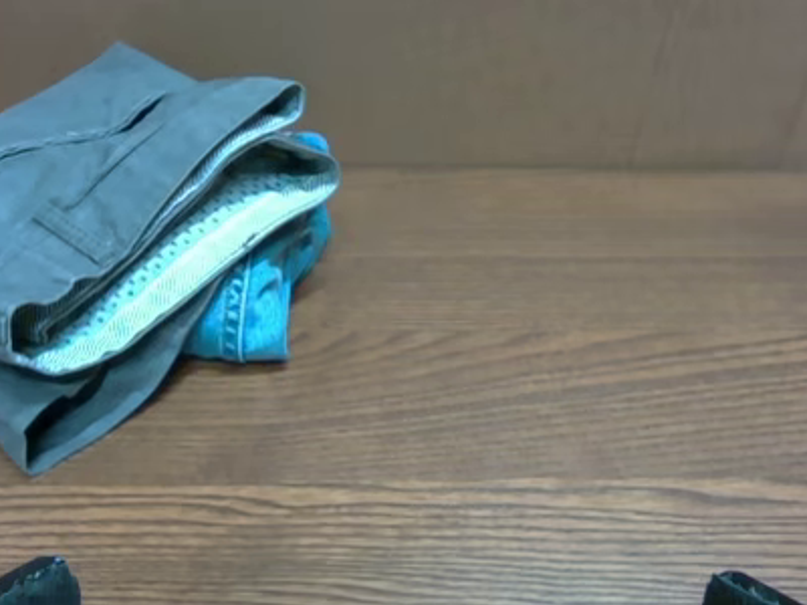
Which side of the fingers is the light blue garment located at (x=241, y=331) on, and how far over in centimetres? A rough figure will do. 8 cm left.
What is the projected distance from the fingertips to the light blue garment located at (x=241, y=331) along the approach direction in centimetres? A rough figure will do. 26 cm.
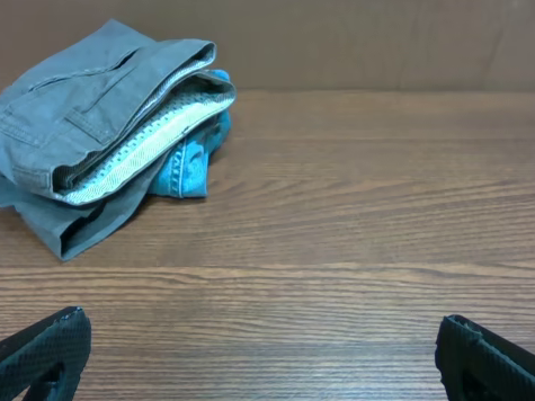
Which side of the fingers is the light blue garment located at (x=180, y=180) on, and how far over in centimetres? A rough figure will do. 8 cm left.
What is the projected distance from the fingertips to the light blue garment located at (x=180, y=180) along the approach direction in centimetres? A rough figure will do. 26 cm.
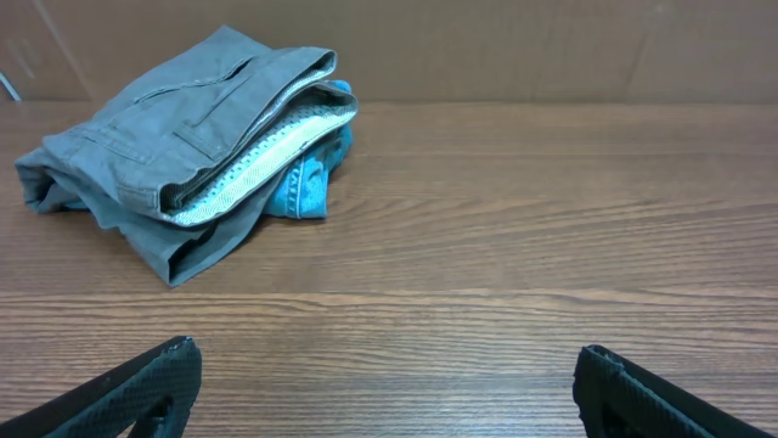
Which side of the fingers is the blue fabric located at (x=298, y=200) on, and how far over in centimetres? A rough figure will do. 8 cm left.
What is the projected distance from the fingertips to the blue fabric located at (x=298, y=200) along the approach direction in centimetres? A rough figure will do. 26 cm.
